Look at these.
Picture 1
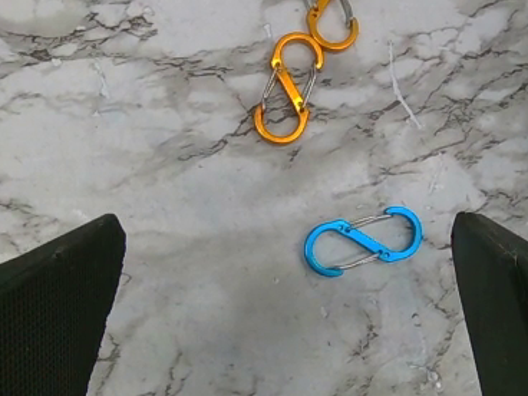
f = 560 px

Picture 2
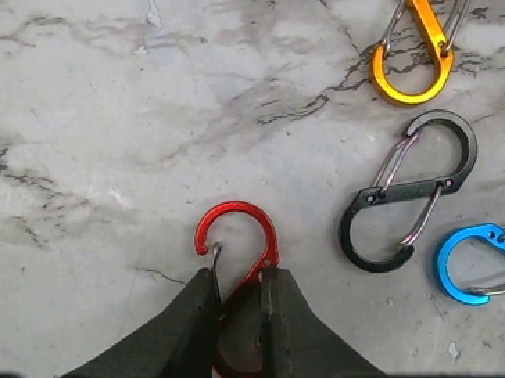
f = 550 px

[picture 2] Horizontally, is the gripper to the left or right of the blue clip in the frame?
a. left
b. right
a

